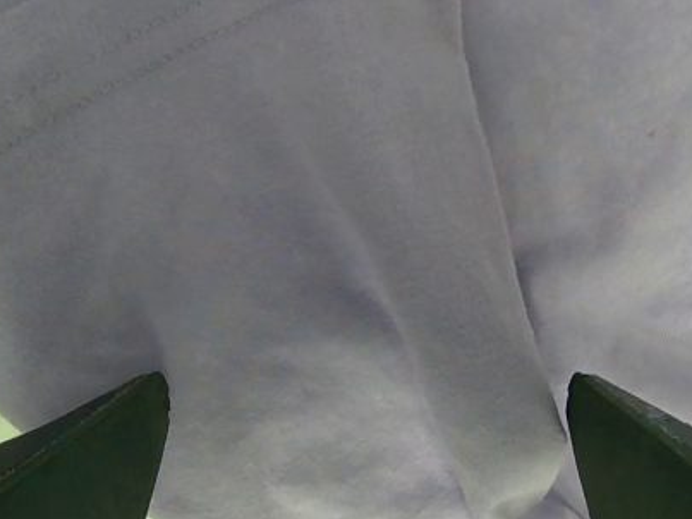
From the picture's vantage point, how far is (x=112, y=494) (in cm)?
11.6

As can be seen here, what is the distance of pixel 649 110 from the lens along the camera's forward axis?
0.522 ft

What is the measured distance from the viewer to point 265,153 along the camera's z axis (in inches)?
5.64

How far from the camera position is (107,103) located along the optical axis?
0.446 ft

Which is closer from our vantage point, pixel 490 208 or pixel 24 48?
pixel 24 48

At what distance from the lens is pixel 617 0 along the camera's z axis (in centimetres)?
14.9

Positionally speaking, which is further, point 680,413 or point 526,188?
point 680,413

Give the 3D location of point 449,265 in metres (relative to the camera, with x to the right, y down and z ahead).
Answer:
(0.023, 0.001, 0.153)

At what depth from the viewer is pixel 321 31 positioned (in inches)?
5.37

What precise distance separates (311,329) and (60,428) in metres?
0.06

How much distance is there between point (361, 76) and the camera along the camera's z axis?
0.14m

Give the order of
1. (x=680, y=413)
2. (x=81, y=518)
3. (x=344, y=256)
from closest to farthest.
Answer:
(x=81, y=518) < (x=344, y=256) < (x=680, y=413)

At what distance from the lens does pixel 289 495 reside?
0.539 feet

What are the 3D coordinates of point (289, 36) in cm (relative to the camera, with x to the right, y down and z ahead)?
(-1.2, -4.4, 13.6)

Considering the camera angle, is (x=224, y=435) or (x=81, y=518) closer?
(x=81, y=518)

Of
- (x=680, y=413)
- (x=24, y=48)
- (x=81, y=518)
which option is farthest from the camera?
(x=680, y=413)

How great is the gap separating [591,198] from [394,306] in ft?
0.19

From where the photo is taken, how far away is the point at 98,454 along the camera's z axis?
11.1 centimetres

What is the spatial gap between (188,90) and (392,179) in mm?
45

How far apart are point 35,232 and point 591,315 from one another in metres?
0.14

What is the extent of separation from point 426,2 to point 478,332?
73mm

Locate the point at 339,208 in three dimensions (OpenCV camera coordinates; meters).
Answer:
(-0.002, -0.011, 0.148)

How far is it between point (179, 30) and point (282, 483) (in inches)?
4.13
